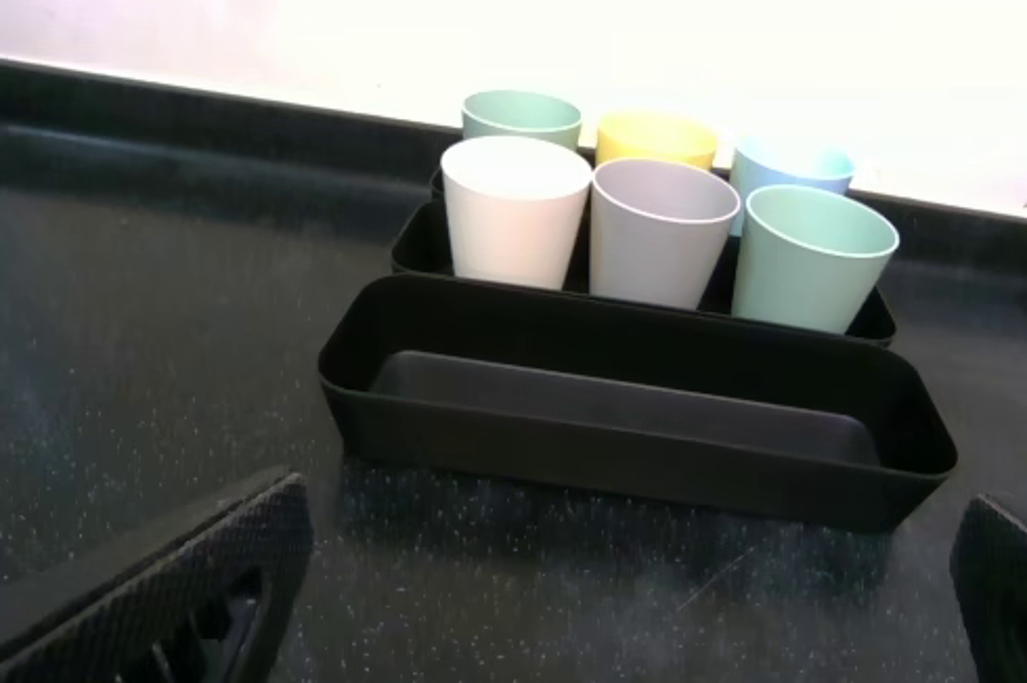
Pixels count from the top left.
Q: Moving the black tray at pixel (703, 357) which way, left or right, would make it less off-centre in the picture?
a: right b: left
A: b
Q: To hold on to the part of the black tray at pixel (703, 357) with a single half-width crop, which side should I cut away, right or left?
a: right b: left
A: b
